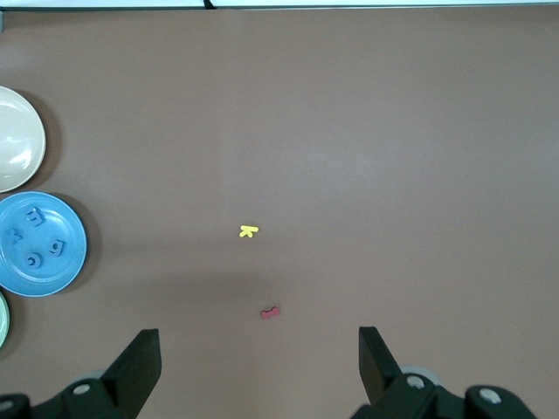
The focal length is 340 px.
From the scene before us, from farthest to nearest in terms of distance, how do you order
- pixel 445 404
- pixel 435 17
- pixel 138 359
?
pixel 435 17
pixel 138 359
pixel 445 404

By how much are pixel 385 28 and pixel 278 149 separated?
0.304 m

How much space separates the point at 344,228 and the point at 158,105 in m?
0.425

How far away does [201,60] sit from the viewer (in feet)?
2.085

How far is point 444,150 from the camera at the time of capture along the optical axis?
641mm

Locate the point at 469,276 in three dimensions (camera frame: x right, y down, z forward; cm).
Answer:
(36.5, 12.7, 65.2)

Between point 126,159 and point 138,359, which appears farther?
point 126,159

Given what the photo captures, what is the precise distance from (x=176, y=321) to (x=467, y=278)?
0.574 meters

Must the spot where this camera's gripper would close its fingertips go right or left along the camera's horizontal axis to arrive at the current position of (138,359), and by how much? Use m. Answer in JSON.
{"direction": "left", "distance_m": 0.043}

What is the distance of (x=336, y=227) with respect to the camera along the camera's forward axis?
0.649 metres

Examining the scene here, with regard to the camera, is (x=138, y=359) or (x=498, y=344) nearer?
(x=138, y=359)

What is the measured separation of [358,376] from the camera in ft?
2.180

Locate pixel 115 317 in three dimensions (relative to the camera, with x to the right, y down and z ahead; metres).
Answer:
(-0.326, 0.210, 0.661)

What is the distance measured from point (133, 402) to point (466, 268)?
0.673 metres

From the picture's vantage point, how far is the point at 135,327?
662mm

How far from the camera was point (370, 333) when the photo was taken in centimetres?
14.0

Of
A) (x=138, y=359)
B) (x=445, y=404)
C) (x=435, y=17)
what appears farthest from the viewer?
(x=435, y=17)

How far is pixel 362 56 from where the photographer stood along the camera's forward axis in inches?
24.92

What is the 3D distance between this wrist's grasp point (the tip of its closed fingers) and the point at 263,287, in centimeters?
50.1

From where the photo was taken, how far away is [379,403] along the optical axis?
92mm

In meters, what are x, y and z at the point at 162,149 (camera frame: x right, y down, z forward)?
(-0.226, -0.117, 0.644)

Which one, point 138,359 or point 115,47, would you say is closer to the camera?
point 138,359

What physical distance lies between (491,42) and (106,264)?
0.848m

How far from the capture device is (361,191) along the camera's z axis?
646mm

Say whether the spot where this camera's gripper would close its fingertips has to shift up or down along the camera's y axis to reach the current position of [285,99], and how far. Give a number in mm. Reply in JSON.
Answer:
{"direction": "up", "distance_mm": 270}

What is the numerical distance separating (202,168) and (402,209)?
0.390 m

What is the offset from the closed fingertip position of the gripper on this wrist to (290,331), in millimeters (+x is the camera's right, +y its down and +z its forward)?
(28, 176, 496)
